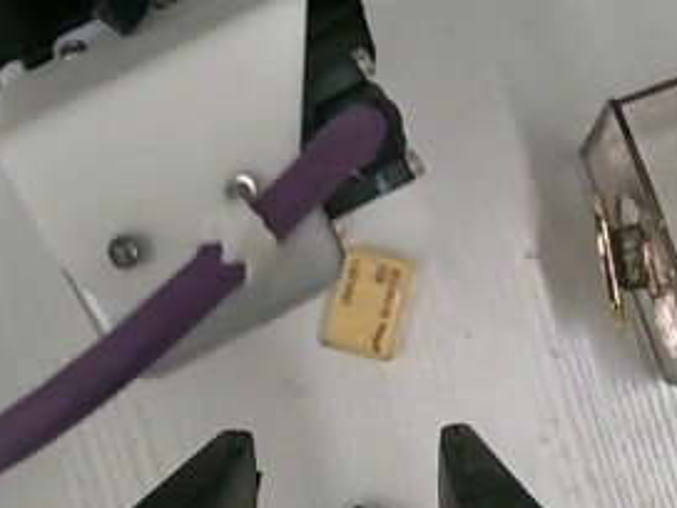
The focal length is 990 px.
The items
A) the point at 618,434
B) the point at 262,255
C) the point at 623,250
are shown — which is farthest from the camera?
the point at 618,434

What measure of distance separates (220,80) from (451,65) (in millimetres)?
181

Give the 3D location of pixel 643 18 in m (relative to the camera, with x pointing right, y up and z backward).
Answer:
(0.099, 0.076, -0.319)

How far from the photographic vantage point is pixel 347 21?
0.667 feet

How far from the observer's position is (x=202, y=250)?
15.4 cm

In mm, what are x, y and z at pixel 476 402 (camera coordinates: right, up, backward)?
(44, -48, -313)

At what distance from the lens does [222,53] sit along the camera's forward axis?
0.511 ft

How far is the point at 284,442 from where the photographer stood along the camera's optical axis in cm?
31.8

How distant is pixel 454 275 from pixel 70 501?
146 mm

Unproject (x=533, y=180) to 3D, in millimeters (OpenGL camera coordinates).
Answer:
(63, 23, -318)

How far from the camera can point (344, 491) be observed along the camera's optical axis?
31.4 cm

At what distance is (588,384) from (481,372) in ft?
0.113

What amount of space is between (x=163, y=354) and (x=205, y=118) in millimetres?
37

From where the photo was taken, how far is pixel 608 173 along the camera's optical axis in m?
0.280

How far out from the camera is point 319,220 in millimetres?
158

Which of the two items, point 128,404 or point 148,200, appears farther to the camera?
point 128,404

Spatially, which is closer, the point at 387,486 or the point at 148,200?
the point at 148,200

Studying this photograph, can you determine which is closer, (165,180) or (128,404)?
(165,180)

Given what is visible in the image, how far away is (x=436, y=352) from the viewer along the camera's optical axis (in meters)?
0.316

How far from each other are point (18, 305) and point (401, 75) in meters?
0.148

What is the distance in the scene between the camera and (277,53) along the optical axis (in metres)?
0.156

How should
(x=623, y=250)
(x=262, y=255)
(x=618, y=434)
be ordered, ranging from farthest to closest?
(x=618, y=434), (x=623, y=250), (x=262, y=255)

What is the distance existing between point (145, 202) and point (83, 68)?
0.101ft
